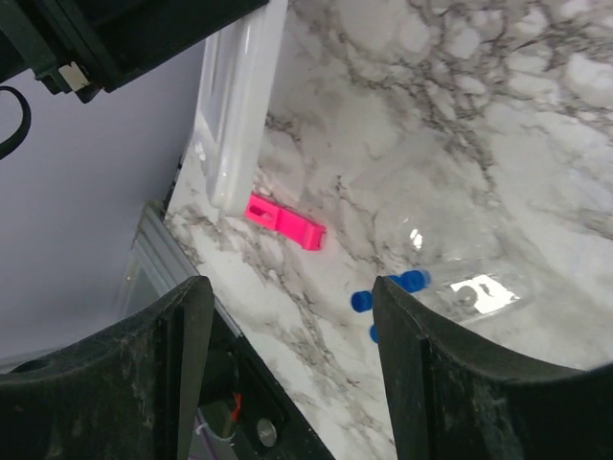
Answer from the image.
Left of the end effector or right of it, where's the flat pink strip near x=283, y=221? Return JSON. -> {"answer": "left"}
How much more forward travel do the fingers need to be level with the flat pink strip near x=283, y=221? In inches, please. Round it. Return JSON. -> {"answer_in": 8}
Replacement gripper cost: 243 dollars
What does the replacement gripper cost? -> 243 dollars
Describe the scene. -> A tilted, slightly blurry view shows a grey and white marbled surface with two dark gripper fingers at the bottom. A bright pink piece, some blue pieces and clear, shiny items lie on the surface. A white-edged object and a black part are at the upper left.
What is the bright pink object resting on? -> It is resting on a marble-patterned surface.
